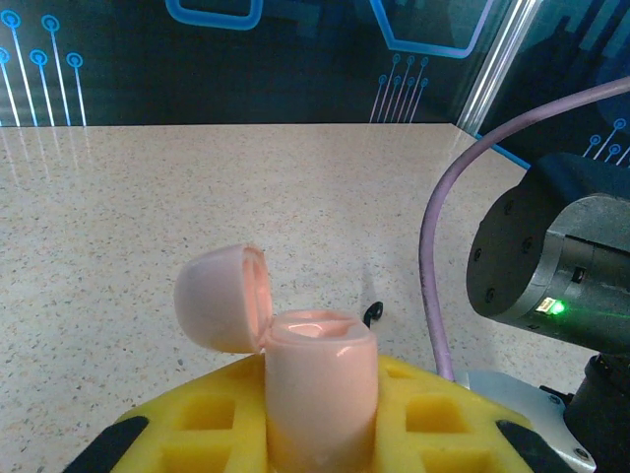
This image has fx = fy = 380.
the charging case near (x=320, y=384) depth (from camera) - 2.3 in
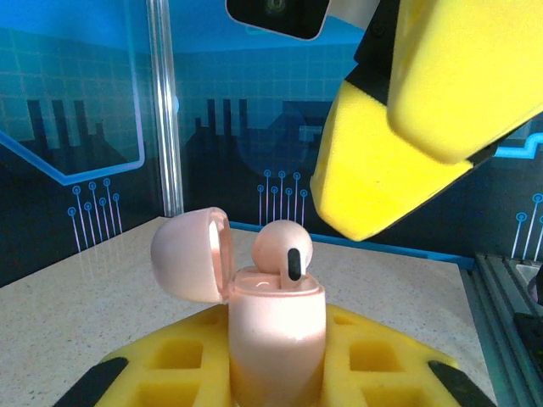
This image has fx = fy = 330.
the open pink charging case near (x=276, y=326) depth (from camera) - 2.6 in
